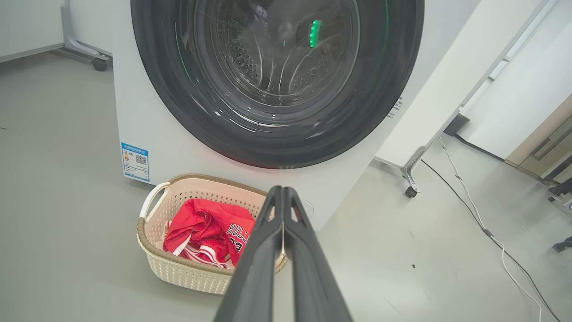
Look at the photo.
What depth would a depth sensor at the camera report for pixel (324, 10)?
Its depth is about 32.5 cm.
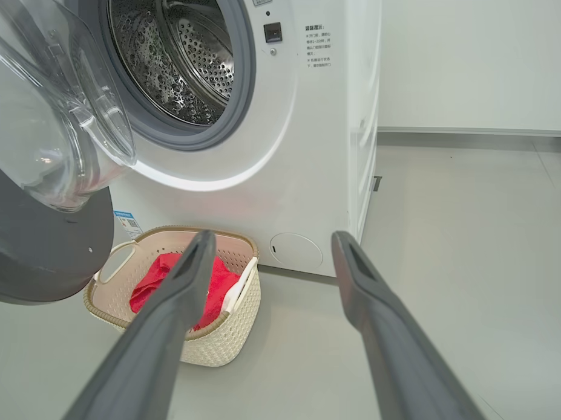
What depth would a depth sensor at the camera report for the basket located at (219, 345)?
Its depth is about 43.5 cm.
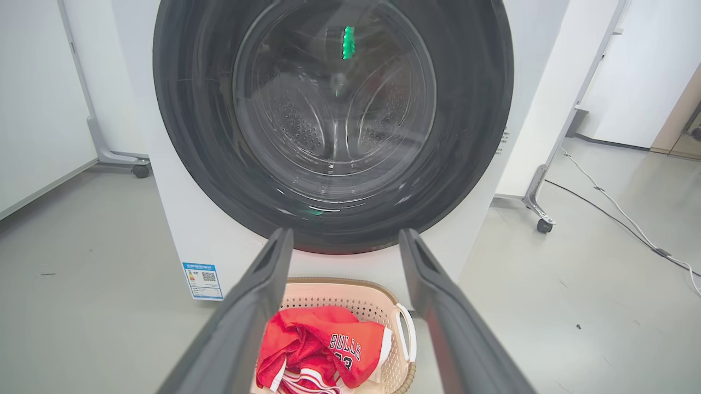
What depth would a depth sensor at the camera report for pixel (451, 91)?
Its depth is about 32.0 cm.
